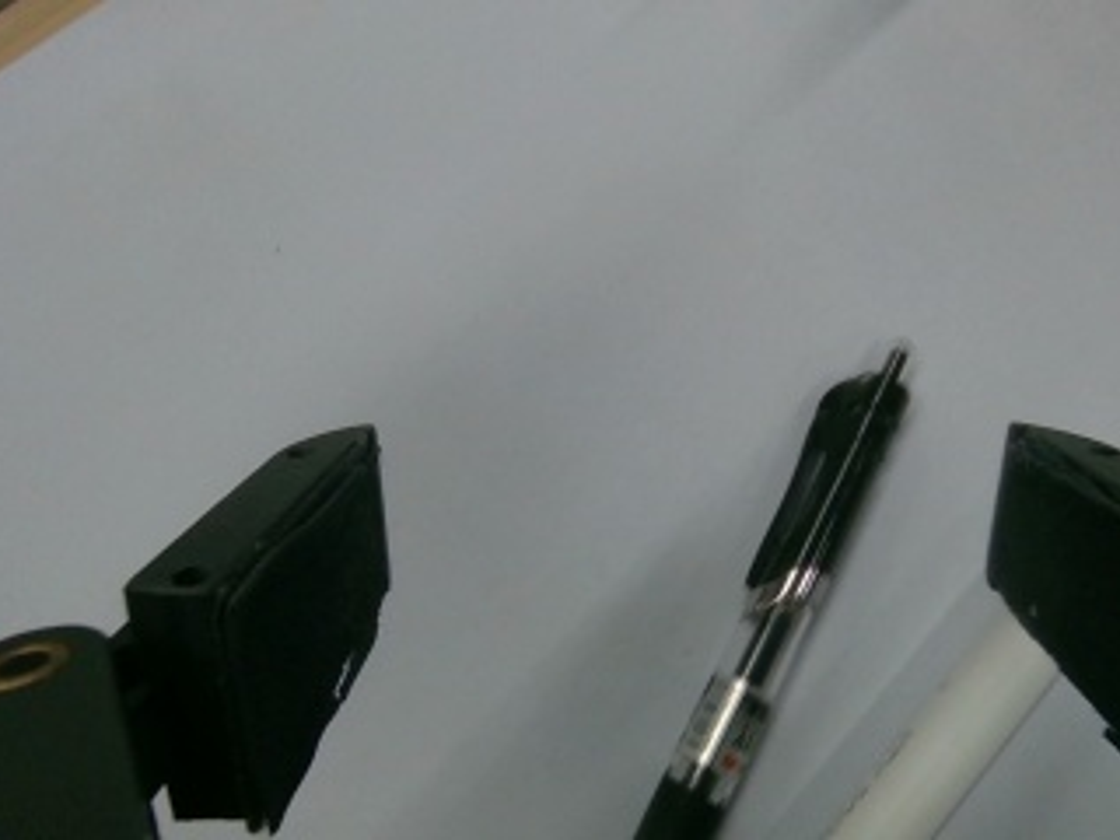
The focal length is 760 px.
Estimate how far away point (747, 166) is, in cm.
19.7
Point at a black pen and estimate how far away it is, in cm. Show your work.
Pixel: (792, 579)
Opposite edges: (746, 583), (820, 614)
Span in the image = sqrt((820 - 746)^2 + (614 - 583)^2) = 80 px
Real span: about 1.5 cm
Depth = focal length * real span / span in the image = 760 * 1.5 / 80 = 14.2 cm
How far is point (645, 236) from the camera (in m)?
0.19
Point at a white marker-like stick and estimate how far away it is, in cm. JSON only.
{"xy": [946, 743], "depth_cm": 13.0}
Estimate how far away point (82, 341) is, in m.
0.22
